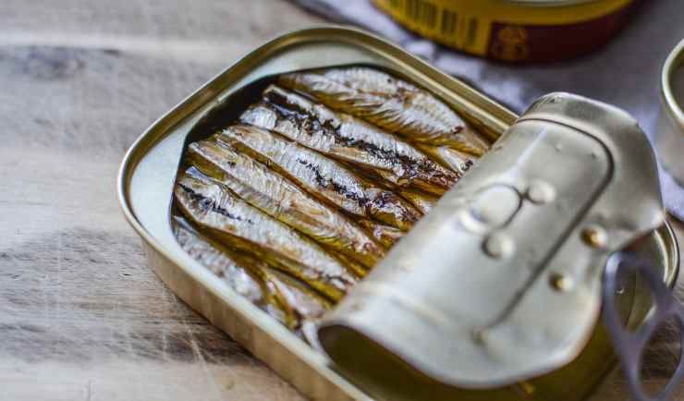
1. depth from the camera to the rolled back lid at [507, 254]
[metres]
Roughly 0.190 m from the viewpoint.
